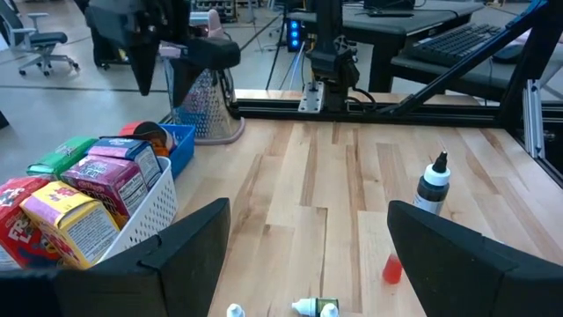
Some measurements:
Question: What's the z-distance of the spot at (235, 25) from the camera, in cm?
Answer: 518.7 centimetres

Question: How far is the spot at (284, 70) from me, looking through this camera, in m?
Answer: 3.501 metres

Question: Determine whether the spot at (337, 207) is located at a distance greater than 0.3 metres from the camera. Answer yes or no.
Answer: yes

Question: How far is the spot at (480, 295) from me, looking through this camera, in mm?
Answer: 63 millimetres

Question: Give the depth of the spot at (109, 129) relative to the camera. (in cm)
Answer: 247.5 centimetres

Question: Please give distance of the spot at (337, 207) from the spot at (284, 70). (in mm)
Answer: 3291 millimetres

